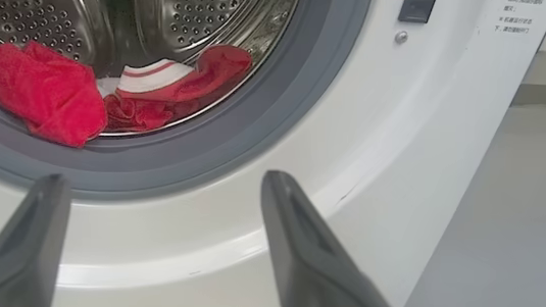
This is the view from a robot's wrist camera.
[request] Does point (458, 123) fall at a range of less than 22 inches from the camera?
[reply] yes
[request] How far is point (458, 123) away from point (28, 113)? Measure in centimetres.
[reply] 31.8
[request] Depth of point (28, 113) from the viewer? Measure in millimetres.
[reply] 347
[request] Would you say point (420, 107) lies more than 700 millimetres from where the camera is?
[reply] no
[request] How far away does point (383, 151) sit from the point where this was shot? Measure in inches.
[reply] 15.7
